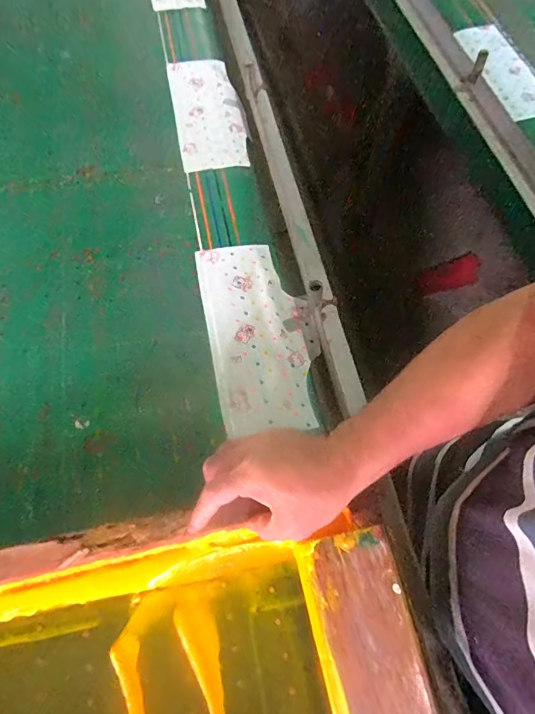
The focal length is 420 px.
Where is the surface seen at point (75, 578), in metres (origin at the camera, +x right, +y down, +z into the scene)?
(-0.199, 0.229, 0.427)

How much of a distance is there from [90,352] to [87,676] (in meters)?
0.384

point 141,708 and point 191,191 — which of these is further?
point 191,191

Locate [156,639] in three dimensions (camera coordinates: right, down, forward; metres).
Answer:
(-0.111, 0.283, 0.410)

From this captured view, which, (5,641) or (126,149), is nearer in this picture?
(5,641)

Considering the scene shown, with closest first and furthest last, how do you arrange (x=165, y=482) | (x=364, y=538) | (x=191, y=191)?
(x=364, y=538) → (x=165, y=482) → (x=191, y=191)

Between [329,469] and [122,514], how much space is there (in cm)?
27.3

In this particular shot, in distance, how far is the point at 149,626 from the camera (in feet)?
1.355

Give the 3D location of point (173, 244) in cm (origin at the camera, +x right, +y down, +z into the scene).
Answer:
(-15.5, -18.3, 70.4)

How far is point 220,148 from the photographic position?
0.811 meters

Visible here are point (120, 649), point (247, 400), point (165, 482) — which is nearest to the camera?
point (120, 649)

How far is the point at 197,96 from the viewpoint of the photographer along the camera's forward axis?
0.883 meters

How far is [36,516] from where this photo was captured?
47.7 centimetres

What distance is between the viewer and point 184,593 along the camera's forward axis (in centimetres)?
42.4

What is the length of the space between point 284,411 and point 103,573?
28.1 cm

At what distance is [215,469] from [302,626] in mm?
187

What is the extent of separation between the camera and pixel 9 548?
1.317ft

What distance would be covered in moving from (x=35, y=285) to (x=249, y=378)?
0.377 metres

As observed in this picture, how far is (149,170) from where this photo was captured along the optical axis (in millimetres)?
794

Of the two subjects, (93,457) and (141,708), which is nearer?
(141,708)

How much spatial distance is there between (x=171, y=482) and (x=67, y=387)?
0.666 ft

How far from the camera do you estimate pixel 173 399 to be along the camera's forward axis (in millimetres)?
572

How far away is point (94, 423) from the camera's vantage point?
1.822 feet
